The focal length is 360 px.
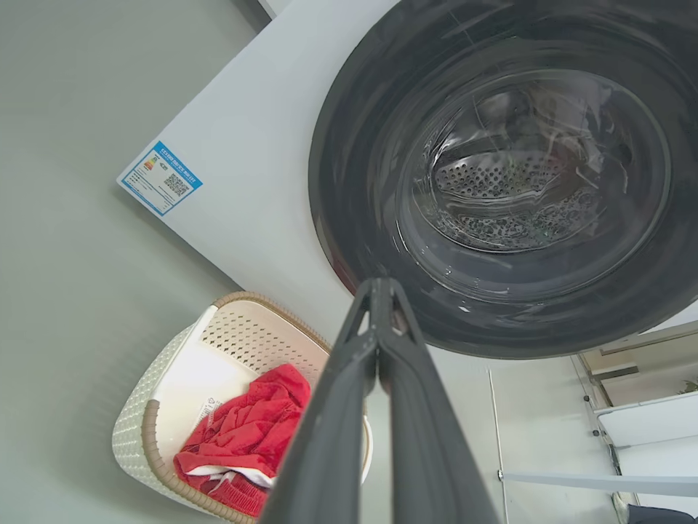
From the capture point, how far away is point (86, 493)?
1.211 ft

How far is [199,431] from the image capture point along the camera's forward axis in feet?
1.53

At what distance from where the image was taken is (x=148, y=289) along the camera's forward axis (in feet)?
1.72

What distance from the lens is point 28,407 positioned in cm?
36.6

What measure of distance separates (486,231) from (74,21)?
0.72m

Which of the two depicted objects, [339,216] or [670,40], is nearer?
[670,40]

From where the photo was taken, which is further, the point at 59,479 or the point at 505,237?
the point at 505,237

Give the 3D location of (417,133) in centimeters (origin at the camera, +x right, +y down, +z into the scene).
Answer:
(7.5, -13.9, 38.3)

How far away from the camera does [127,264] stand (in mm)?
514

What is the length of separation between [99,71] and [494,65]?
23.97 inches

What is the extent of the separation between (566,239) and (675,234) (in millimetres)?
117

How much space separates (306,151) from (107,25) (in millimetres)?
506

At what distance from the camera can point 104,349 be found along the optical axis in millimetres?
447

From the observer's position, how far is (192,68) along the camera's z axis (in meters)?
0.73

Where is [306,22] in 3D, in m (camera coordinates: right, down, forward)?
(-0.039, -0.225, 0.338)

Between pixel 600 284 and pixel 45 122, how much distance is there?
775 mm

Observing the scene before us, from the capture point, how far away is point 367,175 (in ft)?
1.34

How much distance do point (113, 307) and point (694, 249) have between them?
2.324ft

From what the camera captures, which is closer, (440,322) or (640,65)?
(640,65)

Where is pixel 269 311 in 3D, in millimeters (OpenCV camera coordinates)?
(-104, 65, 472)

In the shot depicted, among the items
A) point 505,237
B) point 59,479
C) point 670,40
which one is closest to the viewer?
point 670,40

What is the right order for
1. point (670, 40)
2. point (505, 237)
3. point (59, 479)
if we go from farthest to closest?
point (505, 237)
point (59, 479)
point (670, 40)

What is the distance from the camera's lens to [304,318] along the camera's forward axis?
606 mm
